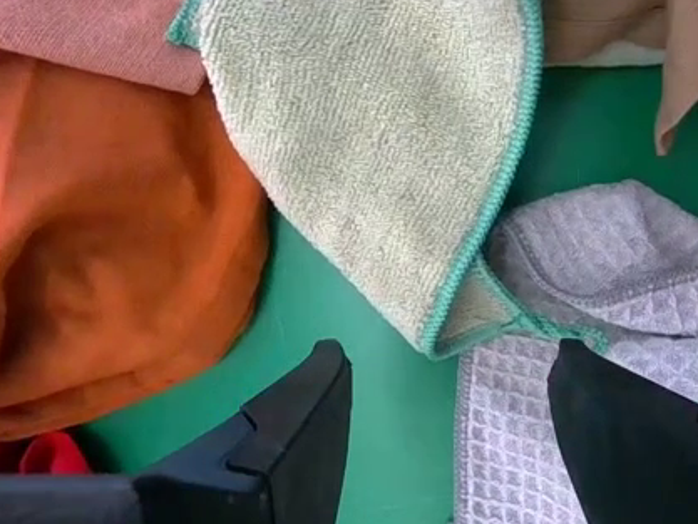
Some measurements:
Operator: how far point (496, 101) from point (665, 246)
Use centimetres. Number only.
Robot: 7.8
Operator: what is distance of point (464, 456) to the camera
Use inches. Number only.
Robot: 7.9
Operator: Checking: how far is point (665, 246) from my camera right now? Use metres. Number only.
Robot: 0.178
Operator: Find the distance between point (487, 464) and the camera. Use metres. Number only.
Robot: 0.197
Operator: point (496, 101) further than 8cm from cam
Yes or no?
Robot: yes
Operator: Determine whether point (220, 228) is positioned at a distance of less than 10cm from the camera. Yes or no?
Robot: no
